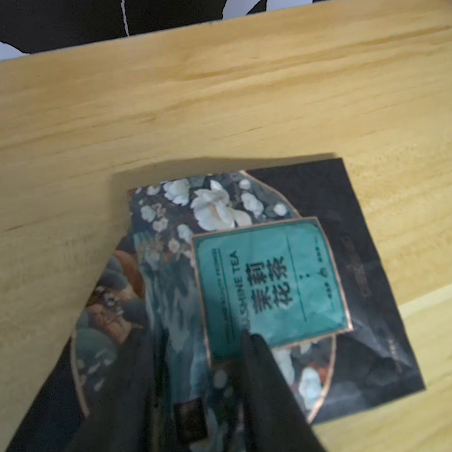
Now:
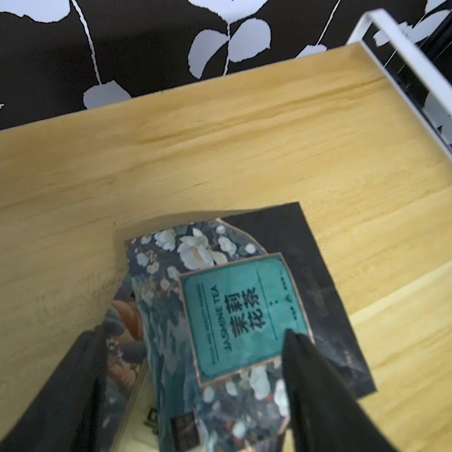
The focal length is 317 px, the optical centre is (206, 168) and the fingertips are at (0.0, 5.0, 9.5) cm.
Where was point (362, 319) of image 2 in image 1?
[445, 298]
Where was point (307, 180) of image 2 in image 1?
[379, 133]
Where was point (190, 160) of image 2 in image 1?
[242, 101]
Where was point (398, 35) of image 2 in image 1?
out of view
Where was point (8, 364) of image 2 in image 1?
[34, 313]
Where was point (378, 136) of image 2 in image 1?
out of view
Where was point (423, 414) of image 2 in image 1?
out of view
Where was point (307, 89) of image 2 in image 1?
[381, 29]
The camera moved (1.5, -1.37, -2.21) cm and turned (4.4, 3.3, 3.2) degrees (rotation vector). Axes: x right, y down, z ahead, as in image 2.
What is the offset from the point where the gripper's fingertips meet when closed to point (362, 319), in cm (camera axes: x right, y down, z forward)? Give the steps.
In image 1: (445, 298)
Lens distortion: small
With the camera's turn undone = (445, 298) rotated by (-4.4, -3.3, -3.2) degrees = (432, 308)
Disparity in x = 432 − 362 = 70 px
Pixels from centre = 432 − 206 = 226 px
Depth = (focal length × move right − pixels from centre × move ahead) ÷ disparity = (317 × 1.5 − 226 × (-2.21)) ÷ 70 = (475.5 − (-499.46)) ÷ 70 = 974.96 ÷ 70 = 13.9 cm
Right of the camera ≈ 6.9 cm
Down from the camera ≈ 6.2 cm
Offset = (right, down, depth) − fingertips = (6.9, 6.2, 13.9) − (0.0, 5.0, 9.5) = (6.9, 1.2, 4.4) cm
Between the fingers? no
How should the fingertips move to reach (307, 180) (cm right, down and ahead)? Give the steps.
In image 1: (379, 133)
Lens distortion: small
With the camera's turn undone = (379, 133) rotated by (-4.4, -3.3, -3.2) degrees = (354, 149)
Disparity in x = 354 − 307 = 47 px
Pixels from centre = 354 − 206 = 148 px
Depth = (focal length × move right − pixels from centre × move ahead) ÷ disparity = (317 × 1.5 − 148 × (-2.21)) ÷ 47 = (475.5 − (-327.08)) ÷ 47 = 802.58 ÷ 47 = 17.1 cm
Right of the camera = (x − centre x) × depth ÷ focal length = (307 − 206) × 17.1 ÷ 317 = 5.4 cm
Down from the camera = (y − centre y) × depth ÷ focal length = (180 − 168) × 17.1 ÷ 317 = 0.6 cm
Offset = (right, down, depth) − fingertips = (5.4, 0.6, 17.1) − (0.0, 5.0, 9.5) = (5.4, -4.4, 7.6) cm
Between the fingers? no
